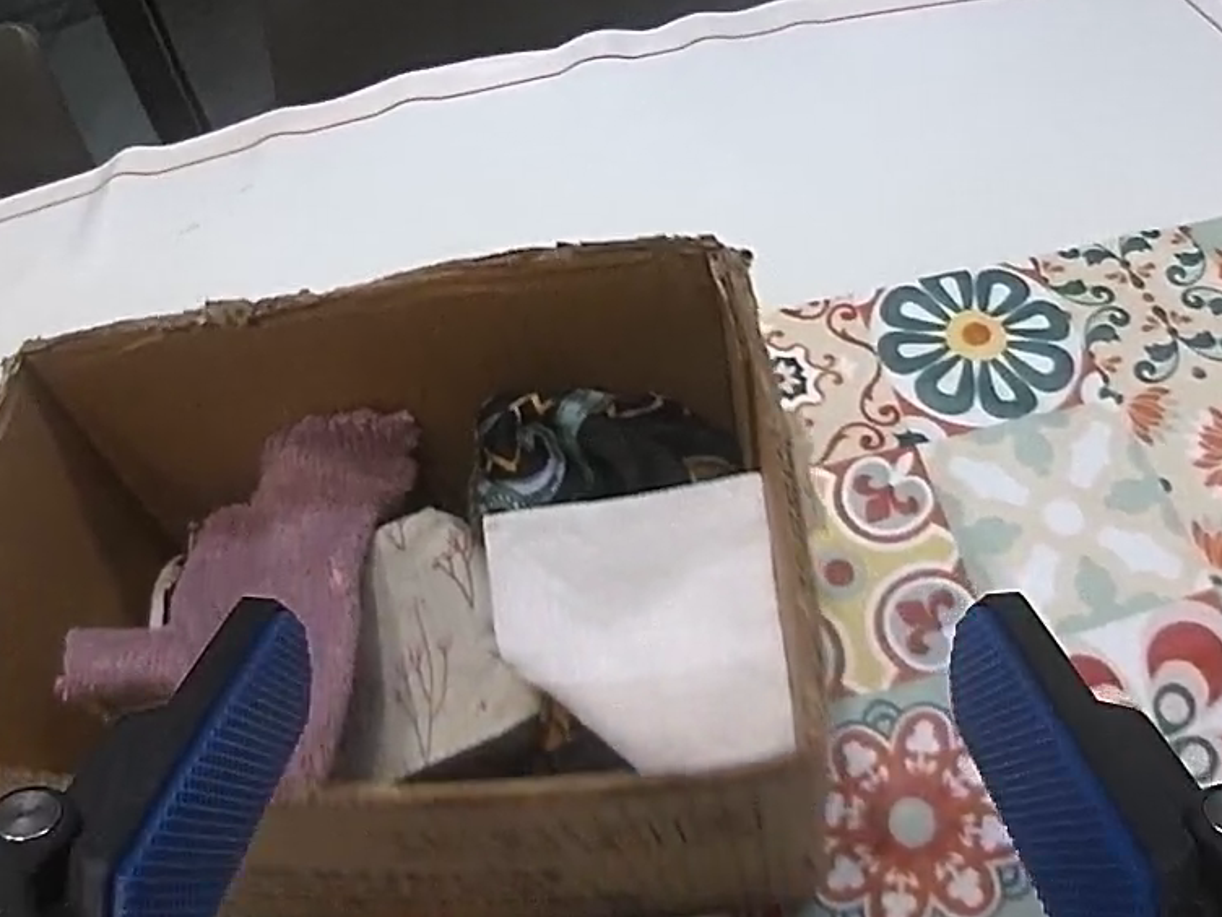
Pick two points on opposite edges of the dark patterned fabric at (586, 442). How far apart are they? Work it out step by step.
True span ≈ 7.2 cm
Edges: (475, 458), (713, 424)
Apparent span = √((713 - 475)² + (458 - 424)²) = 240 px
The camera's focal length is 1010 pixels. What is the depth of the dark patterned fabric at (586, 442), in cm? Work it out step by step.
Depth = focal length × true span / apparent span = 1010 × 7.2 / 240 = 30.3 cm
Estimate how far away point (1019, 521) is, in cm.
36.1
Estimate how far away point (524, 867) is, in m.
0.208
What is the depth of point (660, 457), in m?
0.279
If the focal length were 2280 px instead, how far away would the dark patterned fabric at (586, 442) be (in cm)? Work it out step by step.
Depth = focal length × true span / apparent span = 2280 × 7.2 / 240 = 68.4 cm
